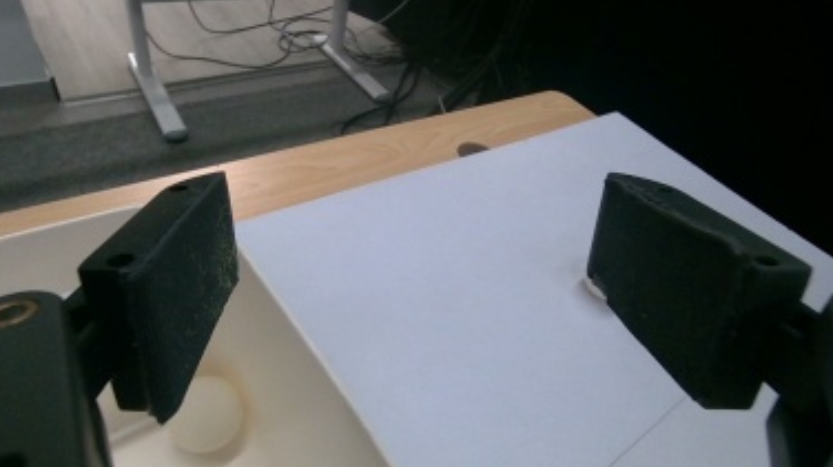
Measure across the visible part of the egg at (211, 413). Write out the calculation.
Actual size ≈ 4.4 cm
Edges: (189, 452), (230, 383)
Size in pixels = √((230 - 189)² + (452 - 383)²) = 80 px
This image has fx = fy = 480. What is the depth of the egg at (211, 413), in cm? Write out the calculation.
Distance from the camera = focal length × actual size / size in pixels = 480 × 4.4 / 80 = 26.4 cm
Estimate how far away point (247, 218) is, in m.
0.44
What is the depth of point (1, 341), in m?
0.06
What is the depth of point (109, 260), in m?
0.07
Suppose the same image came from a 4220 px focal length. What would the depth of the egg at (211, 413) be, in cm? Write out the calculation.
Distance from the camera = focal length × actual size / size in pixels = 4220 × 4.4 / 80 = 232.1 cm
